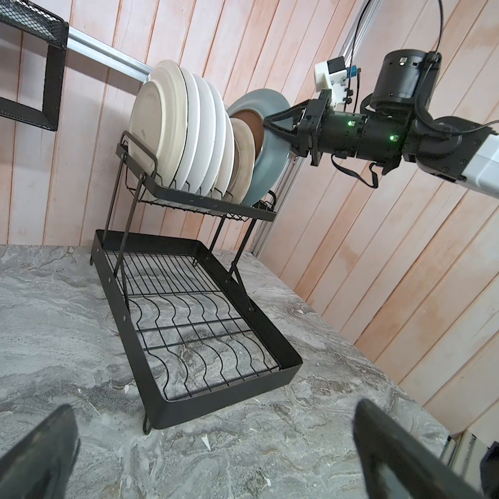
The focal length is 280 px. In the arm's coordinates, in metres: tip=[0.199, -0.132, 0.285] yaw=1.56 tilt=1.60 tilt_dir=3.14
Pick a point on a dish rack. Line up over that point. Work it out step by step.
Dish rack: pixel (210, 354)
Spot straight below the gripper: below the picture
Error right in the picture: about 0.096 m
Error up in the picture: about 0.340 m
Picture right, in the arm's axes = (cos(yaw), sin(yaw)) = (cos(1.56), sin(1.56)) = (0.011, 1.000)
Picture up, in the arm's axes = (-sin(yaw), cos(yaw)) = (-1.000, 0.011)
Move = error right * picture right + error up * picture up = 0.096 * (0.011, 1.000) + 0.340 * (-1.000, 0.011) = (-0.339, 0.100) m
Target = tip + move = (0.199, -0.132) + (-0.339, 0.100) = (-0.140, -0.032) m
Distance to move = sqrt((-0.339)^2 + 0.100^2) = 0.353 m
Lined up before moving (within 0.02 m)? 0.353 >= 0.02, so no
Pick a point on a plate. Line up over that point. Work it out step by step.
Plate: pixel (204, 149)
Spot straight below the gripper: below the picture
Error right in the picture: about -0.023 m
Error up in the picture: about 0.360 m
Picture right, in the arm's axes = (cos(yaw), sin(yaw)) = (cos(1.56), sin(1.56)) = (0.011, 1.000)
Picture up, in the arm's axes = (-sin(yaw), cos(yaw)) = (-1.000, 0.011)
Move = error right * picture right + error up * picture up = -0.023 * (0.011, 1.000) + 0.360 * (-1.000, 0.011) = (-0.360, -0.019) m
Target = tip + move = (0.199, -0.132) + (-0.360, -0.019) = (-0.161, -0.151) m
Distance to move = sqrt((-0.360)^2 + (-0.019)^2) = 0.361 m
Lined up before moving (within 0.02 m)? 0.361 >= 0.02, so no
